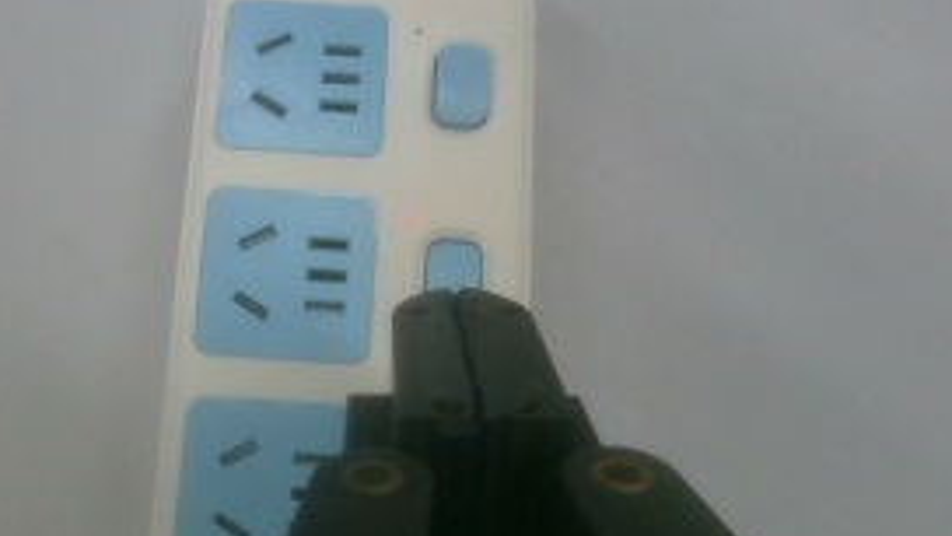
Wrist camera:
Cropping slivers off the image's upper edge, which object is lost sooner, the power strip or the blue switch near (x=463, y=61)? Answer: The blue switch
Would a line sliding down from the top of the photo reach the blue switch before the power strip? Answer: Yes
